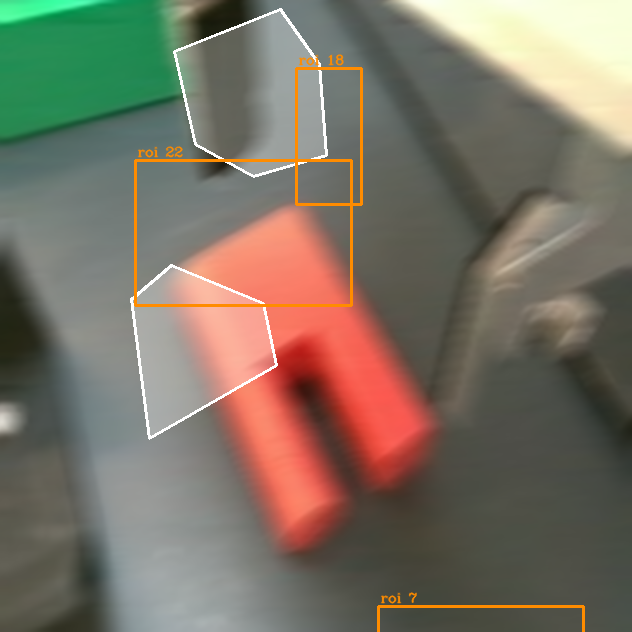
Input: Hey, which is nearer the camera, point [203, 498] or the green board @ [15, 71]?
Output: point [203, 498]
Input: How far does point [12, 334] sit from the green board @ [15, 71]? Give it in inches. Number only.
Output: 4.8
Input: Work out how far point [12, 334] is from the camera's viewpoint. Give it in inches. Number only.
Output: 8.7
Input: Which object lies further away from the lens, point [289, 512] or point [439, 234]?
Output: point [439, 234]
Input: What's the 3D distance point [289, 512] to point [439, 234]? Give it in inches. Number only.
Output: 5.5
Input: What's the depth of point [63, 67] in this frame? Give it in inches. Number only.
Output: 11.4
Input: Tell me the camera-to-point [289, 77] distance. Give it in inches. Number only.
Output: 13.0
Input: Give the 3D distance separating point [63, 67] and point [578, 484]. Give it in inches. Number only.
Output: 11.4
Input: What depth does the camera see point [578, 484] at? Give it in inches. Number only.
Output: 8.4
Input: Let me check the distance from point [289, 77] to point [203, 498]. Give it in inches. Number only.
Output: 8.0
